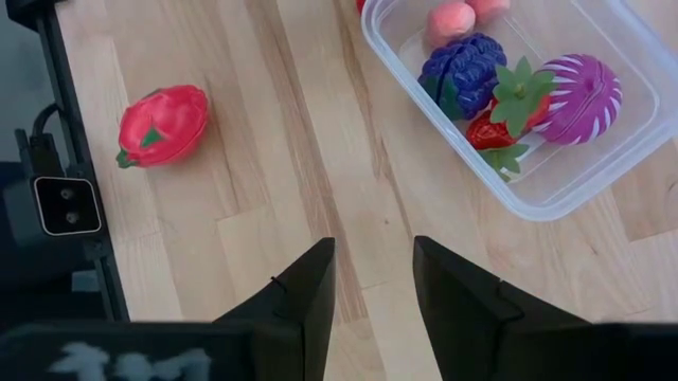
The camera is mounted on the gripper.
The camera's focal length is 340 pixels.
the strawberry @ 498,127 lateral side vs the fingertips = right
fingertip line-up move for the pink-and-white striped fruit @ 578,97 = right: 127 millimetres / up: 38 millimetres
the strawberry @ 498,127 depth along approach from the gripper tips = 116 millimetres
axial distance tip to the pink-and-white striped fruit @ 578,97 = 107 millimetres
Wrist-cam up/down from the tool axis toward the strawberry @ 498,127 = up
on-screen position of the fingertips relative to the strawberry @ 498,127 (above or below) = below
